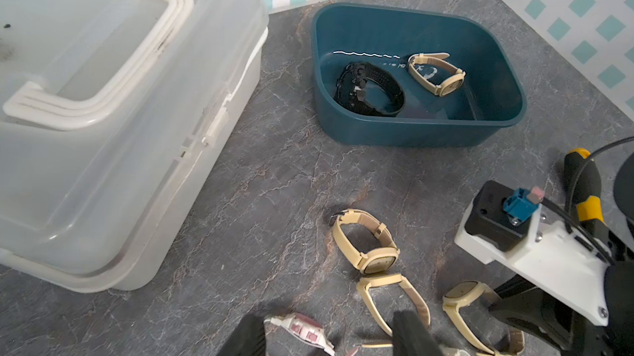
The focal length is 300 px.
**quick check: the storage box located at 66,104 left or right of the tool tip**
left

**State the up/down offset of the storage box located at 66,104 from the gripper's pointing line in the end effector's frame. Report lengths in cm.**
up 3.8

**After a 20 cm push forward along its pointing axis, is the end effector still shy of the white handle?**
no

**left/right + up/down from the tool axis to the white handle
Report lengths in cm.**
left 15.9, up 3.8

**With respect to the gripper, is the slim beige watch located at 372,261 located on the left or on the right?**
right

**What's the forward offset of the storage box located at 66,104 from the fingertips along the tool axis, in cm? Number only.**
10.3

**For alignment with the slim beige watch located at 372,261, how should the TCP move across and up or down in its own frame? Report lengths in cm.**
right 4.2, down 10.4

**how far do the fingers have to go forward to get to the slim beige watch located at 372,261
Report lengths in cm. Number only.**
13.5

